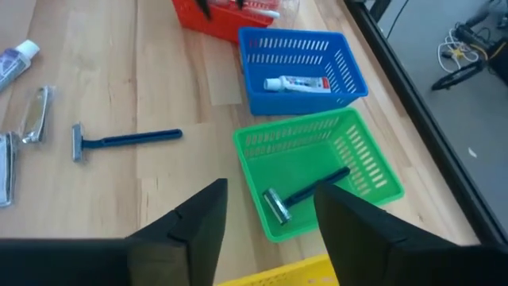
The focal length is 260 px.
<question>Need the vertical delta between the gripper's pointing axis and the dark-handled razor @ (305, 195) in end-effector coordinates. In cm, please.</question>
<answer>10.0 down</answer>
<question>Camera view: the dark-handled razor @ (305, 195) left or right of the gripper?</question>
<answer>right</answer>
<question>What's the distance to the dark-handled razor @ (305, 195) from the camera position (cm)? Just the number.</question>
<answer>28.9</answer>
